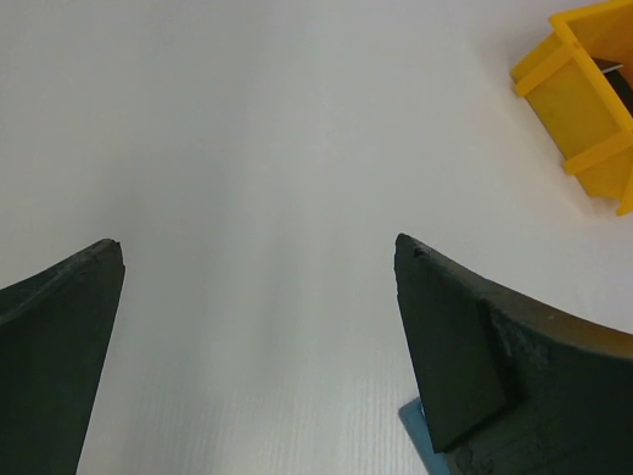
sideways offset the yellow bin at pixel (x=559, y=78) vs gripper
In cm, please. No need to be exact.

27 cm to the right

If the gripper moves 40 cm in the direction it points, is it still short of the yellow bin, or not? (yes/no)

no

